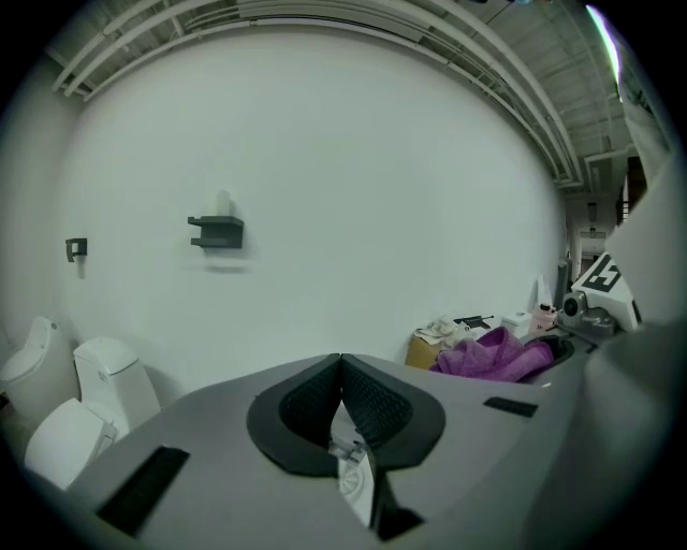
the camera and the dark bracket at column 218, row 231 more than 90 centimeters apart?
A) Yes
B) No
B

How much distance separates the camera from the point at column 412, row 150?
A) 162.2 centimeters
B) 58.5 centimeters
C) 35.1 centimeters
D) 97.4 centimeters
B

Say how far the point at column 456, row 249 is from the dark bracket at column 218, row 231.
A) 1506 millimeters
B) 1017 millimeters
B

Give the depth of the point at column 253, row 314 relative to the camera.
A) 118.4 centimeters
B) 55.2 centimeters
B

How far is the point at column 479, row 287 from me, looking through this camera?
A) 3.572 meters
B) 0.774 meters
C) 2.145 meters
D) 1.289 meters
B

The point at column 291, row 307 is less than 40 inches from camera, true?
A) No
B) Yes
B

